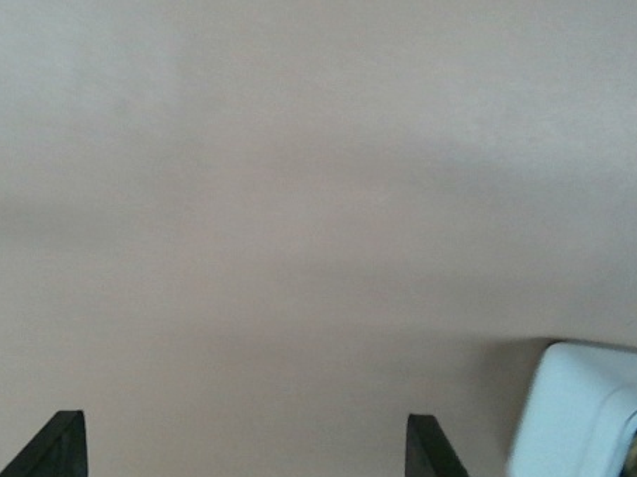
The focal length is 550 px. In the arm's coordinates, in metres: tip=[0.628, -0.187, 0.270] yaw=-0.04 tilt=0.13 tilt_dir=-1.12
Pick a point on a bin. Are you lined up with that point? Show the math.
Bin: pixel (592, 427)
Where the gripper would land: (246, 253)
Offset right in the picture ≈ 0.242 m
Offset up in the picture ≈ -0.116 m
Picture right, in the arm's axes = (cos(yaw), sin(yaw)) = (cos(-0.04), sin(-0.04)) = (0.999, -0.040)
Picture up, in the arm's axes = (-sin(yaw), cos(yaw)) = (0.040, 0.999)
Move = offset right × picture right + offset up × picture up = 0.242 × (0.999, -0.040) + (-0.116) × (0.040, 0.999) = (0.237, -0.126) m
Goal = tip + move = (0.628, -0.187) + (0.237, -0.126) = (0.865, -0.313) m
Distance to move = √(0.237² + (-0.126)²) = 0.268 m
Lined up (within 0.02 m)? 0.268 ≥ 0.02, so no
